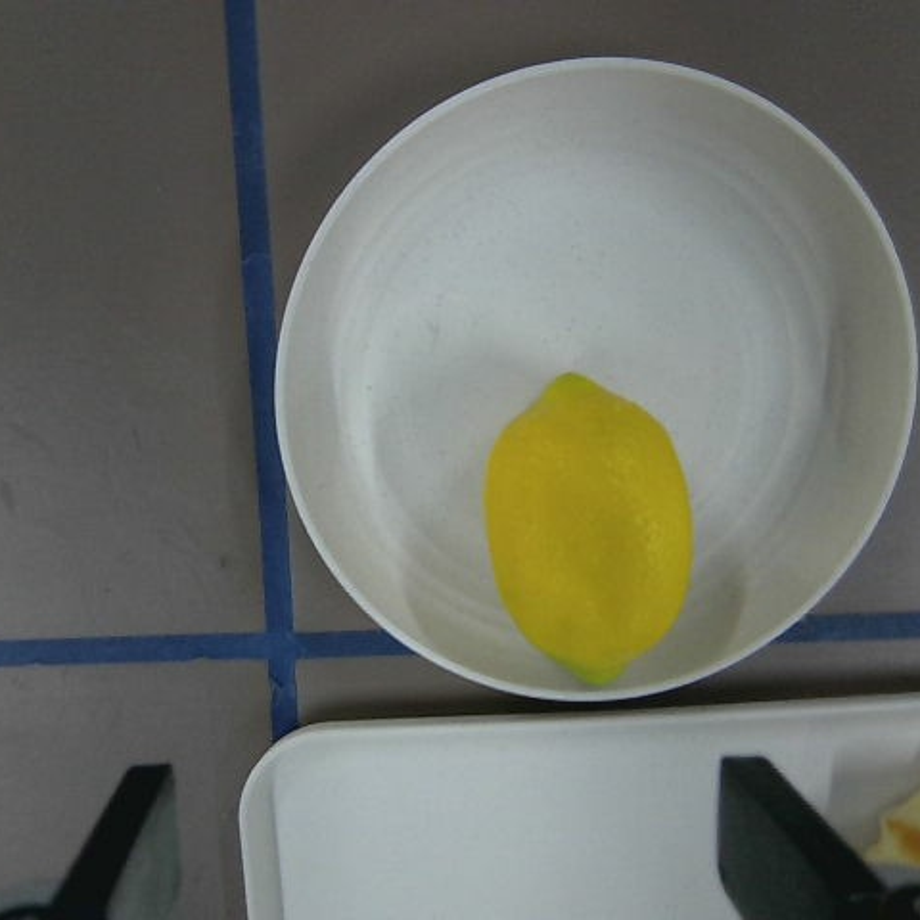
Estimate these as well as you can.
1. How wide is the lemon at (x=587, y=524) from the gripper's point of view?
0.073 meters.
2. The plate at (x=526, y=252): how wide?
0.196 meters.
